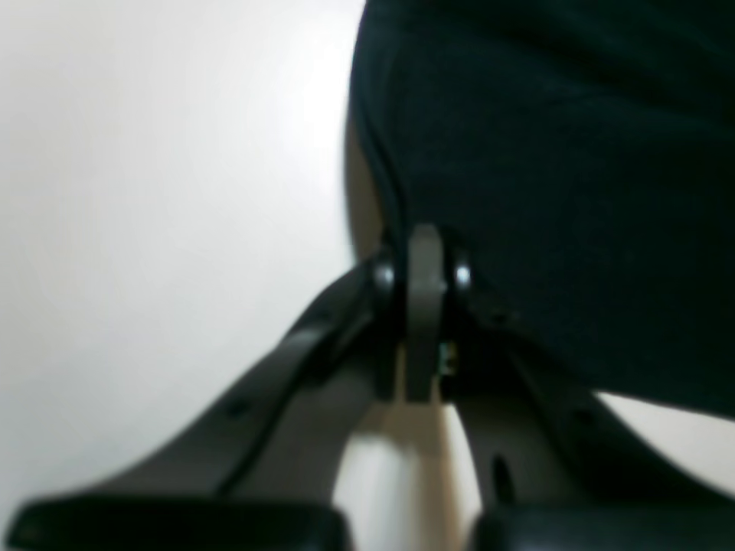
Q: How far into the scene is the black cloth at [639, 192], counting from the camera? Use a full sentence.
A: Along the camera's viewing axis, the black cloth at [639, 192] is 14.8 cm out.
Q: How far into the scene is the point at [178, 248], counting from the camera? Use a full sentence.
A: Along the camera's viewing axis, the point at [178, 248] is 12.6 cm out.
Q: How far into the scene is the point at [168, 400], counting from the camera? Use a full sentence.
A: Along the camera's viewing axis, the point at [168, 400] is 12.2 cm out.
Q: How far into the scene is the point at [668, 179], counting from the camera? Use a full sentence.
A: Along the camera's viewing axis, the point at [668, 179] is 14.8 cm out.
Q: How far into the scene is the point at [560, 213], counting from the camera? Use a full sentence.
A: Along the camera's viewing axis, the point at [560, 213] is 14.5 cm out.
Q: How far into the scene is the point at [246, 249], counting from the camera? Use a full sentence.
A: Along the camera's viewing axis, the point at [246, 249] is 12.6 cm out.
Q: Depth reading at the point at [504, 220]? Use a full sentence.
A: The depth of the point at [504, 220] is 14.3 cm.
